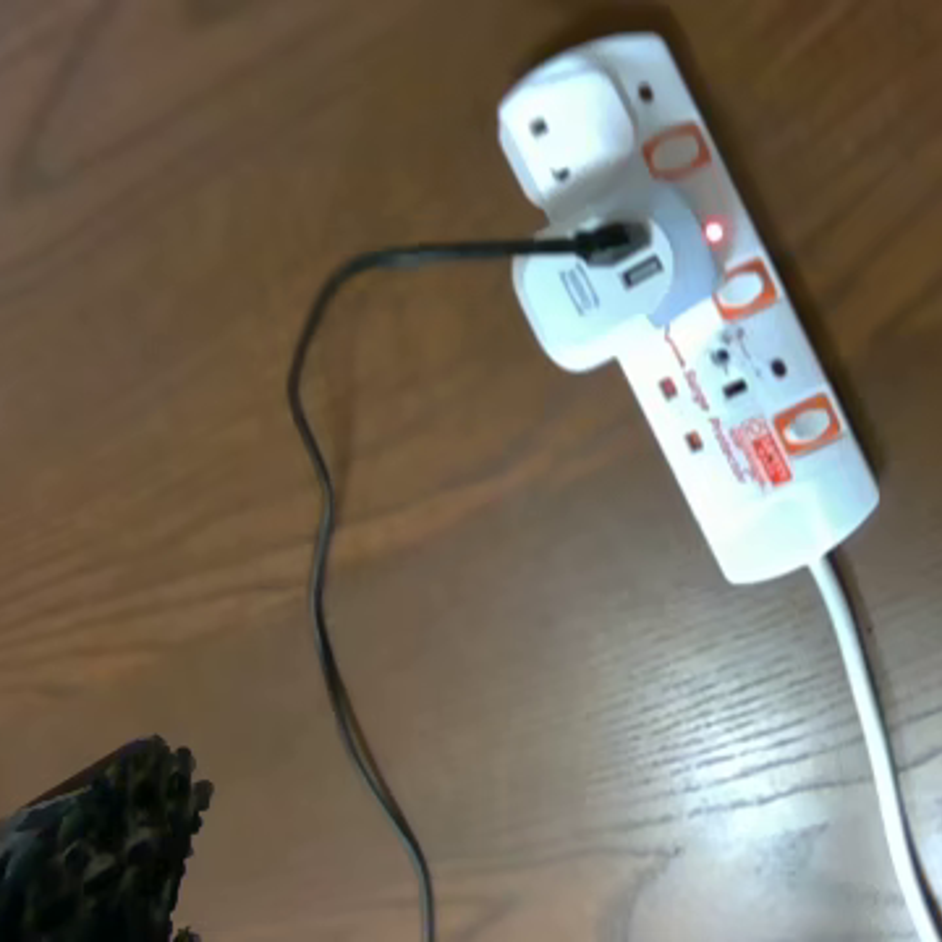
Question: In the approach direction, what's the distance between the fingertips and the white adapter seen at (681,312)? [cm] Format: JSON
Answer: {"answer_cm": 21.1}

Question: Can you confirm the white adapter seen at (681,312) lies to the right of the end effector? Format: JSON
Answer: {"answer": true}

